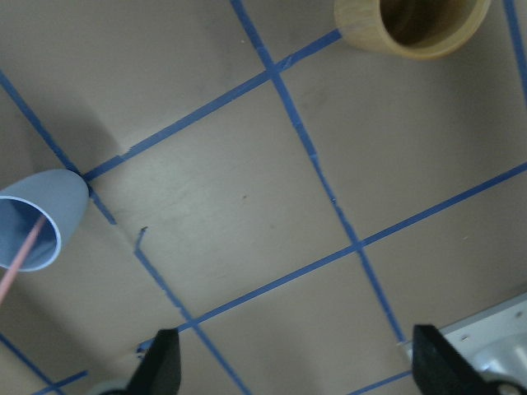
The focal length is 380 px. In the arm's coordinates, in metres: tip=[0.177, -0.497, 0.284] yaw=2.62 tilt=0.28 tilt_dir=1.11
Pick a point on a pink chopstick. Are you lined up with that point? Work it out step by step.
Pink chopstick: at (8, 279)
Where the gripper would land: (271, 156)
Offset right in the picture ≈ -0.245 m
Offset up in the picture ≈ -0.078 m
Picture right, in the arm's axes = (cos(yaw), sin(yaw)) = (cos(2.62), sin(2.62)) = (-0.867, 0.498)
Picture up, in the arm's axes = (-sin(yaw), cos(yaw)) = (-0.498, -0.867)
Move = offset right · picture right + offset up · picture up = -0.245 · (-0.867, 0.498) + (-0.078) · (-0.498, -0.867) = (0.251, -0.054) m
New position = tip + move = (0.177, -0.497) + (0.251, -0.054) = (0.428, -0.551) m
Distance to move = √(0.251² + (-0.054)²) = 0.257 m
Lined up (within 0.02 m)? 0.257 ≥ 0.02, so no
